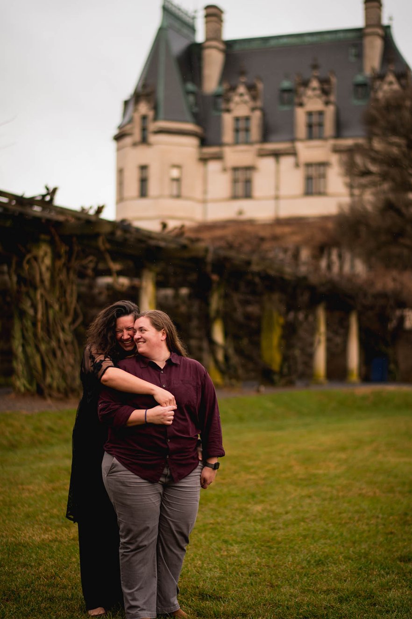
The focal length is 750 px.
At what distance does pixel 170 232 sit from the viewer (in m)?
17.0

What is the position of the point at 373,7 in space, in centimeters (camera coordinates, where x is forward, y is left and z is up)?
(4257, -951, 1710)

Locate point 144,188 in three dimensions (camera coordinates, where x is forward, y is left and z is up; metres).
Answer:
(41.16, 3.36, 6.62)

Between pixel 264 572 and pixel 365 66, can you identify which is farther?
pixel 365 66

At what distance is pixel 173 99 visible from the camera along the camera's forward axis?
137 ft

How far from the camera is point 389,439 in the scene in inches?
530

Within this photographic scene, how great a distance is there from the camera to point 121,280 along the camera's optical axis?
2359 cm

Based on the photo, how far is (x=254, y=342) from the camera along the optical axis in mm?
29496

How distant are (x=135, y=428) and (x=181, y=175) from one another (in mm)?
37709

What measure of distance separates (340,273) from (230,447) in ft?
65.9

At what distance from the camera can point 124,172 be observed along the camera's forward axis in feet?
136

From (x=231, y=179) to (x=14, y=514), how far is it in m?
35.4

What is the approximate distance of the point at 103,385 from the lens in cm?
426

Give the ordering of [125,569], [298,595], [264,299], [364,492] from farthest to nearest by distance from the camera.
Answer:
[264,299] > [364,492] > [298,595] > [125,569]

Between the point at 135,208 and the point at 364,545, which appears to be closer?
the point at 364,545

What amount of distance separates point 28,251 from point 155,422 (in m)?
10.6

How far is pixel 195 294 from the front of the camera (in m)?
20.5

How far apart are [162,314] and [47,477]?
5054 millimetres

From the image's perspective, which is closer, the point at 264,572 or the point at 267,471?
the point at 264,572

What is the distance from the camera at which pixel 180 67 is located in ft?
145

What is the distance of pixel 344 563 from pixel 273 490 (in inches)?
111

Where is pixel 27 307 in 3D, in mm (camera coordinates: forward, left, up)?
(14110, 3352, 35)

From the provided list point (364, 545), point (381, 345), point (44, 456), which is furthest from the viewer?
point (381, 345)
